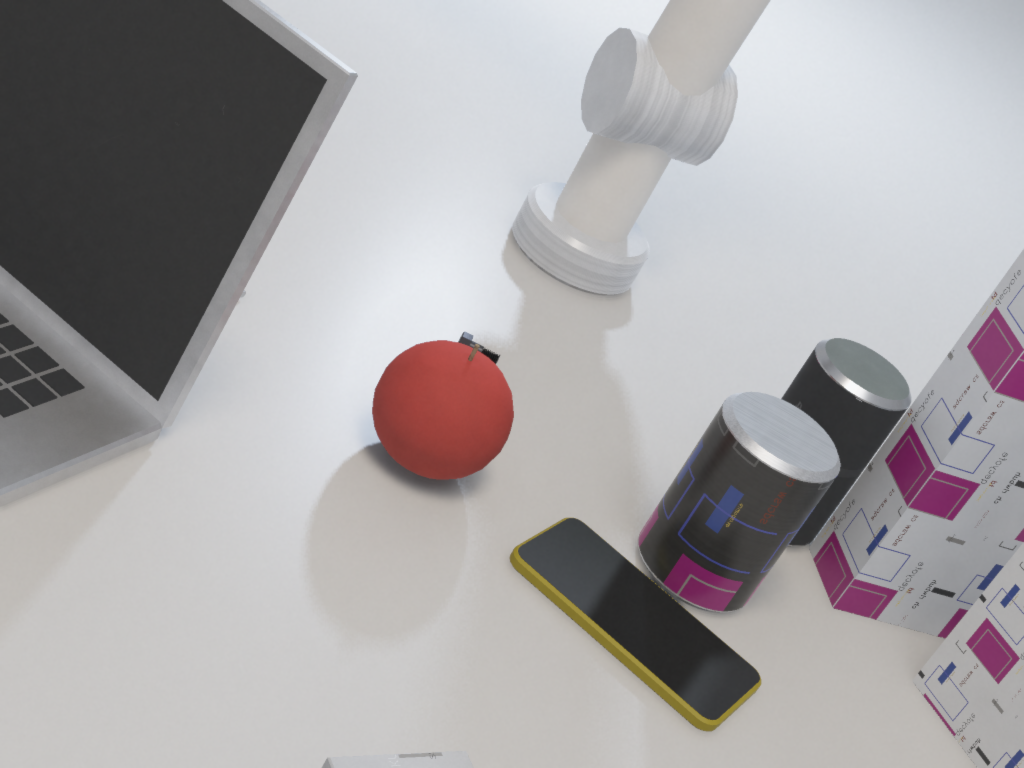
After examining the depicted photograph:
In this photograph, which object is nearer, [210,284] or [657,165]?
[210,284]

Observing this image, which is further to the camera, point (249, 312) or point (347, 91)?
point (249, 312)

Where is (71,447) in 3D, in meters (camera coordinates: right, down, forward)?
(-0.212, 0.031, 0.806)

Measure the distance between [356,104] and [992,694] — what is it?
64.8cm

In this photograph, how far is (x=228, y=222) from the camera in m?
0.815

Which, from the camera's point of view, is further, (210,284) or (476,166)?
(476,166)

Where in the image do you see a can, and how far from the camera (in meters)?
[738,501], 0.909 meters

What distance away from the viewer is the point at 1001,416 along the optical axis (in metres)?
0.938

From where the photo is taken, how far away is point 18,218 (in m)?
0.872

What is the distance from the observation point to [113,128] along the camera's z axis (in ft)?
2.745

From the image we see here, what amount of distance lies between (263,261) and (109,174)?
20.8cm

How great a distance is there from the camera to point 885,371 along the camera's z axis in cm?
101.5

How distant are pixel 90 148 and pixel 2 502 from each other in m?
0.191

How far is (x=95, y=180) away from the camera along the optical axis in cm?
84.6

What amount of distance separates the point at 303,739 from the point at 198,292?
23.0 centimetres

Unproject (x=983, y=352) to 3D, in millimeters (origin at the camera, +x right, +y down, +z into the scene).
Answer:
(267, -18, 945)

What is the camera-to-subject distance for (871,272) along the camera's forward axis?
147.5cm

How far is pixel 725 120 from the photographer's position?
3.768 ft
